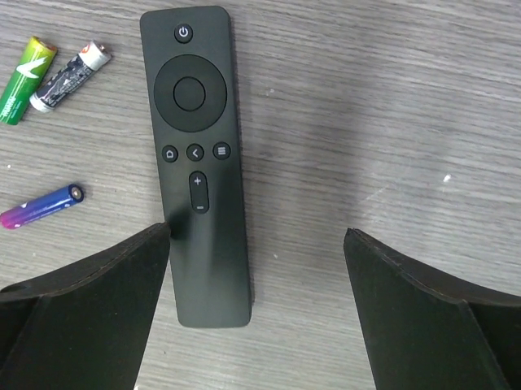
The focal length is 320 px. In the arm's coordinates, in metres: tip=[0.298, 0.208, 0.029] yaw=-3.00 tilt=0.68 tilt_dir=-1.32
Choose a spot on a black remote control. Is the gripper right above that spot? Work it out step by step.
Black remote control: pixel (187, 41)
Where the gripper would land: (258, 225)
Gap right in the picture ≈ -0.027 m
Gap up in the picture ≈ 0.084 m
Picture right, in the arm's axes = (cos(yaw), sin(yaw)) = (cos(-3.00), sin(-3.00)) = (-0.990, -0.141)
Picture up, in the arm's axes = (-sin(yaw), cos(yaw)) = (0.141, -0.990)
Move = gap right × picture right + gap up × picture up = -0.027 × (-0.990, -0.141) + 0.084 × (0.141, -0.990) = (0.039, -0.079) m
Target = tip + move = (0.298, 0.208) + (0.039, -0.079) = (0.337, 0.129) m
Length of the move = √(0.039² + (-0.079)²) = 0.088 m
Lined up (within 0.02 m)? 0.088 ≥ 0.02, so no
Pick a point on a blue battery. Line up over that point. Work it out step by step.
Blue battery: pixel (71, 195)
Where the gripper would land: (258, 225)
Gap right in the picture ≈ -0.091 m
Gap up in the picture ≈ 0.016 m
Picture right, in the arm's axes = (cos(yaw), sin(yaw)) = (cos(-3.00), sin(-3.00)) = (-0.990, -0.141)
Picture up, in the arm's axes = (-sin(yaw), cos(yaw)) = (0.141, -0.990)
Move = gap right × picture right + gap up × picture up = -0.091 × (-0.990, -0.141) + 0.016 × (0.141, -0.990) = (0.092, -0.003) m
Target = tip + move = (0.298, 0.208) + (0.092, -0.003) = (0.390, 0.205) m
Length of the move = √(0.092² + (-0.003)²) = 0.092 m
Lined up to begin with (within 0.02 m)? 0.092 ≥ 0.02, so no
